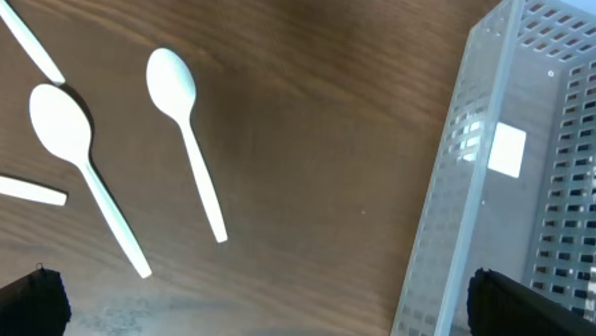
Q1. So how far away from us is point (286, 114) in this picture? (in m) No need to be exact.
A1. 0.37 m.

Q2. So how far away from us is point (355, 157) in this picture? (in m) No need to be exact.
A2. 0.38 m.

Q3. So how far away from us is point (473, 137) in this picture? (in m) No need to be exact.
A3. 0.34 m.

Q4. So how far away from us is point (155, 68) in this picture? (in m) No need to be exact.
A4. 0.35 m.

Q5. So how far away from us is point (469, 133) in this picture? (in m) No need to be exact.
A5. 0.34 m.

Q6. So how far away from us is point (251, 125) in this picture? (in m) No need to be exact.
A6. 0.36 m.

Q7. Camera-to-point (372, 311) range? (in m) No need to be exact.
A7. The camera is 0.37 m from point (372, 311).

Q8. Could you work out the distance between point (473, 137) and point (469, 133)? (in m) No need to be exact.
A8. Around 0.01 m, point to point.

